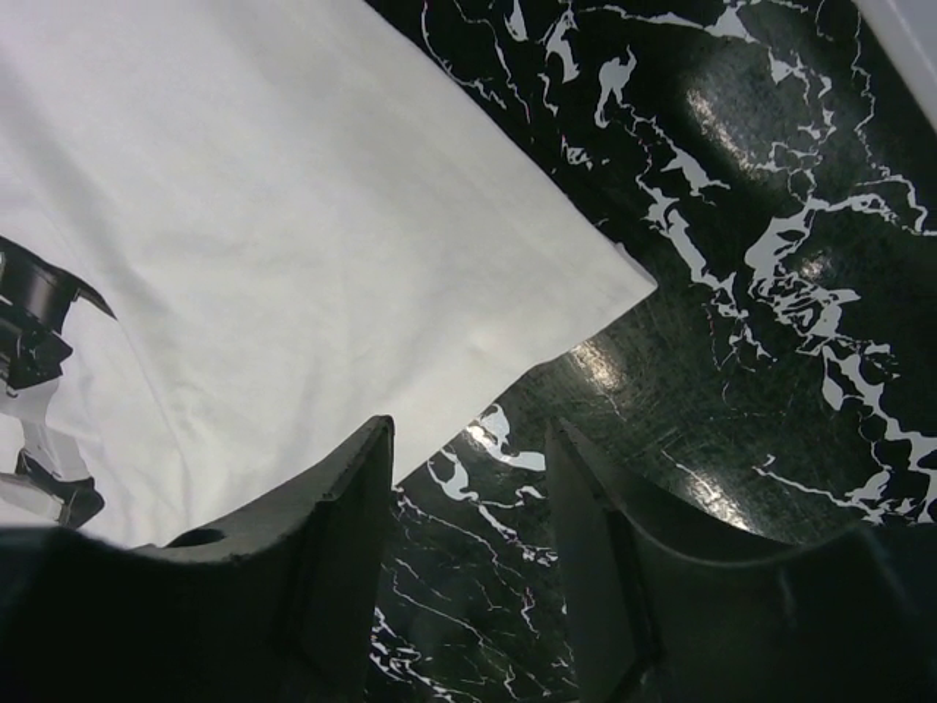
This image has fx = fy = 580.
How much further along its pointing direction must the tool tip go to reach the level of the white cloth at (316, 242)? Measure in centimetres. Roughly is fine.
About 11 centimetres.
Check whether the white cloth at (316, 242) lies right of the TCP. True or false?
False.
